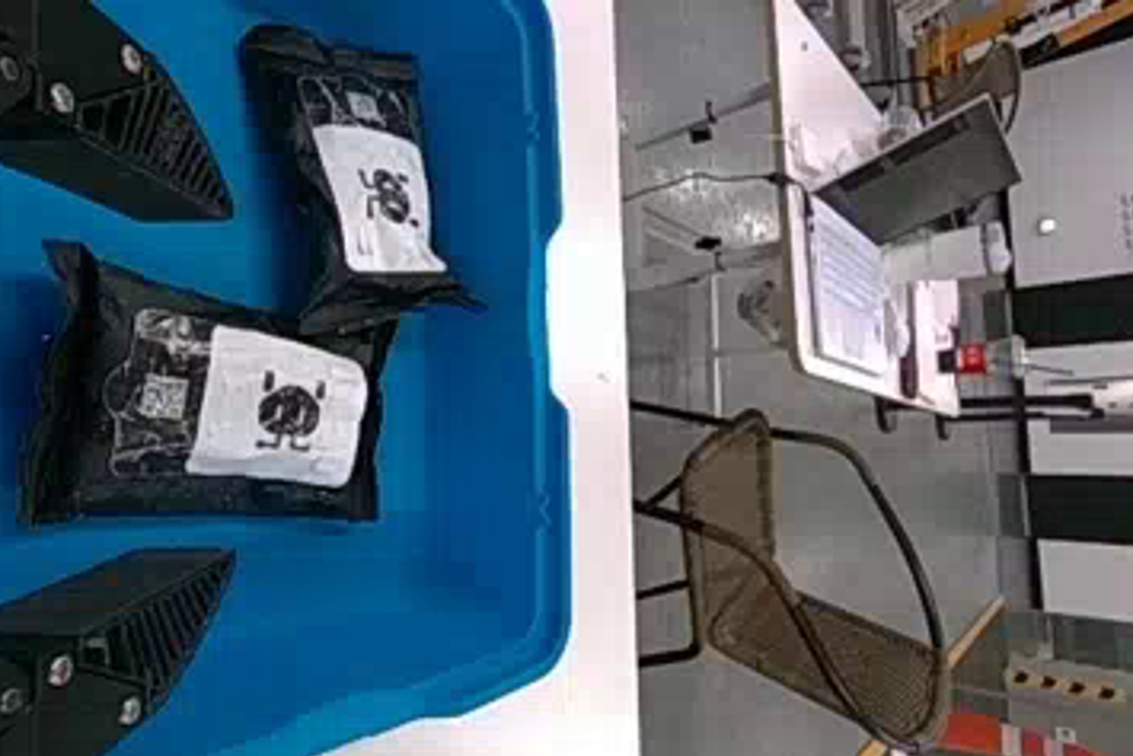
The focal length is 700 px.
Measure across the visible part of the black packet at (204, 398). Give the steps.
Actual size ≈ 13.1 cm
Opposite edges: (41, 382), (381, 417)
Size in the image = √((381 − 41)² + (417 − 382)²) = 342 px
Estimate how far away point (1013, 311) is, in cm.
681.5
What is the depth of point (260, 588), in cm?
29.2
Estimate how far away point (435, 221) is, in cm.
36.3
